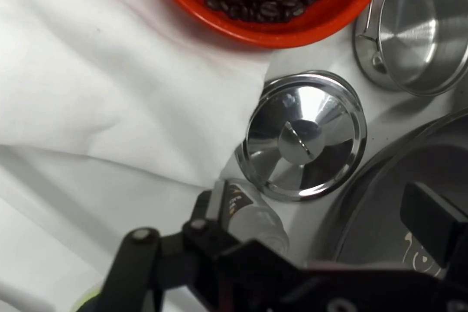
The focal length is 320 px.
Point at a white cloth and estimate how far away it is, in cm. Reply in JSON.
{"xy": [107, 87], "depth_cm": 17.0}
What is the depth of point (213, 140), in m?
0.181
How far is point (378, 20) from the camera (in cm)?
22.2
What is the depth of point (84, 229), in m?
0.208
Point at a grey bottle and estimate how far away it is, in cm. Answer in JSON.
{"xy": [254, 216], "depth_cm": 18.8}
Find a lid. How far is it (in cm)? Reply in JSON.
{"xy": [319, 158], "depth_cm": 25.2}
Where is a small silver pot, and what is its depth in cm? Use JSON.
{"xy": [429, 43], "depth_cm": 27.6}
